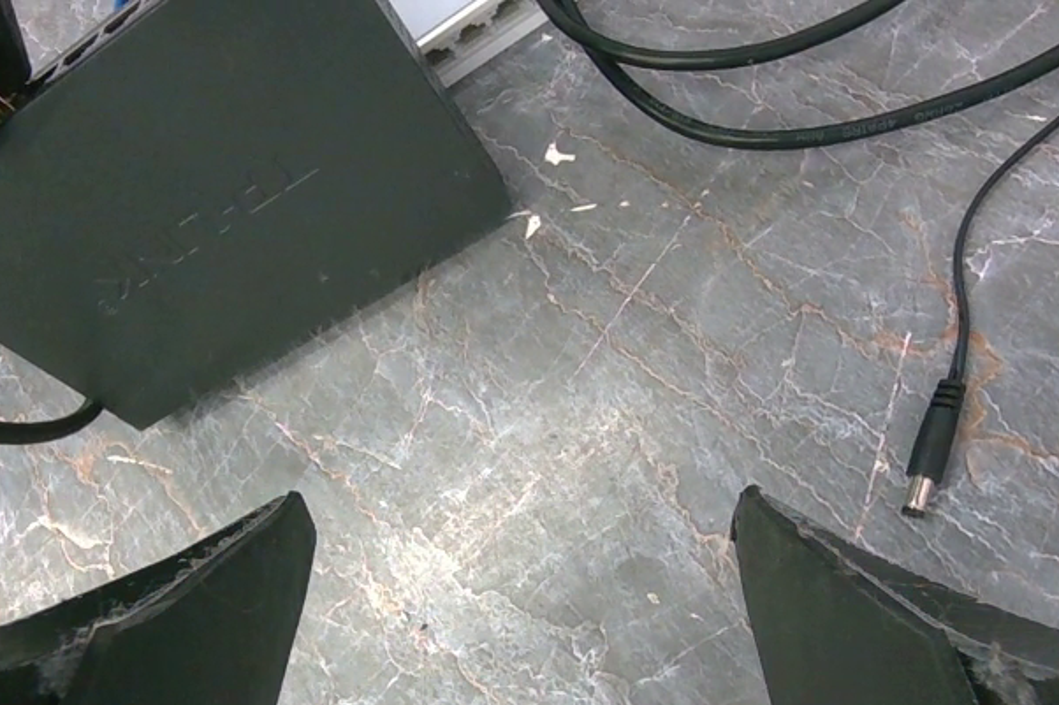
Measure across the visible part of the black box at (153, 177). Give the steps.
Physical span: about 10.9 cm
Edge pixels: (72, 48), (268, 359)
Apparent span = sqrt((268 - 72)^2 + (359 - 48)^2) = 368 px
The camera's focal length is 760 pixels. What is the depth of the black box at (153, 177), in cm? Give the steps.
Distance = focal length * physical span / apparent span = 760 * 10.9 / 368 = 22.5 cm
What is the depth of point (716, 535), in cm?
20.6
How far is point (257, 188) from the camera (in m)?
0.218
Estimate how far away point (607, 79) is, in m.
0.231
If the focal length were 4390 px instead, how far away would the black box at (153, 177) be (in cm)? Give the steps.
Distance = focal length * physical span / apparent span = 4390 * 10.9 / 368 = 130.0 cm
